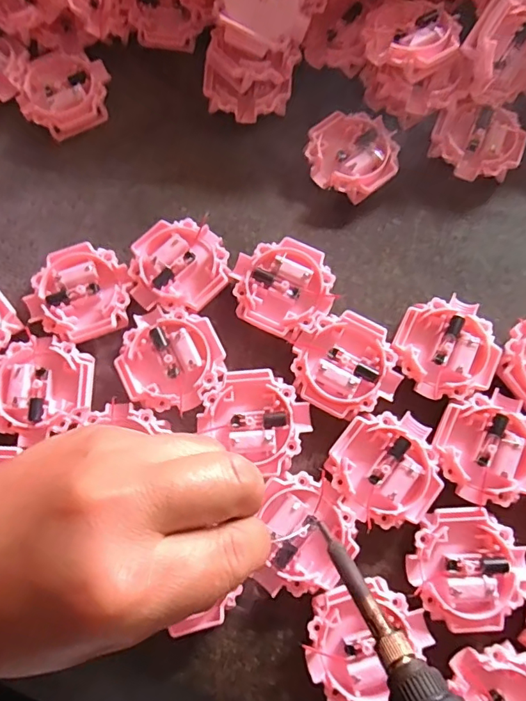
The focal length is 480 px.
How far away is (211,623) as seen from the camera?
214 mm

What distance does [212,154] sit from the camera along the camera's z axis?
296 millimetres

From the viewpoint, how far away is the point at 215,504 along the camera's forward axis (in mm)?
155

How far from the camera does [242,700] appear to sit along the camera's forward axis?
22.1 cm

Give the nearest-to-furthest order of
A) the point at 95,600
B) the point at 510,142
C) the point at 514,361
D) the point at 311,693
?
the point at 95,600
the point at 311,693
the point at 514,361
the point at 510,142

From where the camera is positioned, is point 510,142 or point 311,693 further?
point 510,142

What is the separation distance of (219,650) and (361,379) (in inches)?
5.68

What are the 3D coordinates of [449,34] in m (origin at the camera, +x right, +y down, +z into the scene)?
(0.103, -0.175, 0.267)

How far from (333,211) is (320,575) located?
0.196 m

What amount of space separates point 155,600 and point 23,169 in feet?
0.876

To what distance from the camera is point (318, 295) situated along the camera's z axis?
10.15 inches

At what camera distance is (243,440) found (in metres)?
0.234

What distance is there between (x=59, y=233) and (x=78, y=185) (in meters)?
0.033

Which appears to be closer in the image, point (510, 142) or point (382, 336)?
point (382, 336)

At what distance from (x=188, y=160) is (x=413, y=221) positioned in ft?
0.462

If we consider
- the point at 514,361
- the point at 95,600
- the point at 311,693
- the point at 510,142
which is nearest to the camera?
the point at 95,600

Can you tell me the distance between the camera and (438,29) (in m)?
0.269

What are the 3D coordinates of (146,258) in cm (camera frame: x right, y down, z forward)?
(-6.3, -5.0, 26.0)

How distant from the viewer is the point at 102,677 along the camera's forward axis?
225mm

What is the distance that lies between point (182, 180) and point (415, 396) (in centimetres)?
18.5

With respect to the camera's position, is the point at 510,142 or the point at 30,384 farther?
the point at 510,142

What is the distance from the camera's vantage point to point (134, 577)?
0.447 feet

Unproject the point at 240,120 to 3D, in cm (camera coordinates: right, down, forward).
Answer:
(-1.4, -13.9, 29.1)
